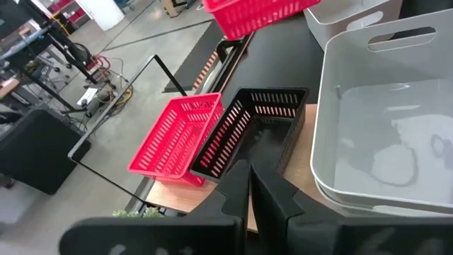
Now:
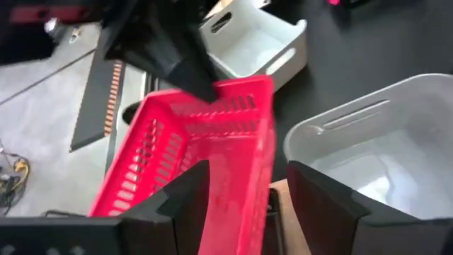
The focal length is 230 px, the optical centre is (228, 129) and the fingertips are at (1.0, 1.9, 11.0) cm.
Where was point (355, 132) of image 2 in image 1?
[397, 61]
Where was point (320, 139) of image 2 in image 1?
[361, 58]
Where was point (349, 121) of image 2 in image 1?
[393, 46]
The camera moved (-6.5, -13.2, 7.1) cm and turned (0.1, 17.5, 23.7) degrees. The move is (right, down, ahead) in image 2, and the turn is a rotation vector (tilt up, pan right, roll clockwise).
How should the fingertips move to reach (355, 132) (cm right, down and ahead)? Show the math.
In image 1: (397, 61)
Lens distortion: small
With the camera's turn undone = (397, 61) rotated by (-0.1, -17.5, -23.7) degrees = (274, 30)
Disparity in y = 30 - 132 = -102 px
Pixels from centre = 30 - 129 = -99 px
Depth = (focal length · move down - pixels from centre · move ahead) / disparity = (230 · (-13.2) - (-99) · 7.1) / (-102) = (-3036 - (-702.9)) / (-102) = -2333.1 / (-102) = 22.9 cm
Right of the camera ≈ 12.8 cm
Down from the camera ≈ 0.2 cm
From the fingertips = (right, down, depth) - fingertips = (12.8, 0.2, 22.9) - (1.0, 1.9, 11.0) = (11.8, -1.7, 11.9) cm
Between the fingers? no
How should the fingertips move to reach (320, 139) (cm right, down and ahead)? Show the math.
In image 1: (361, 58)
Lens distortion: small
With the camera's turn undone = (361, 58) rotated by (-0.1, -17.5, -23.7) degrees = (247, 36)
Disparity in y = 36 - 139 = -103 px
Pixels from centre = 36 - 129 = -93 px
Depth = (focal length · move down - pixels from centre · move ahead) / disparity = (230 · (-13.2) - (-93) · 7.1) / (-103) = (-3036 - (-660.3)) / (-103) = -2375.7 / (-103) = 23.1 cm
Right of the camera = (x - centre x) · depth / focal length = (320 - 228) · 23.1 / 230 = 9.2 cm
Down from the camera = (y - centre y) · depth / focal length = (139 - 129) · 23.1 / 230 = 1.0 cm
From the fingertips = (right, down, depth) - fingertips = (9.2, 1.0, 23.1) - (1.0, 1.9, 11.0) = (8.2, -0.9, 12.1) cm
Between the fingers? no
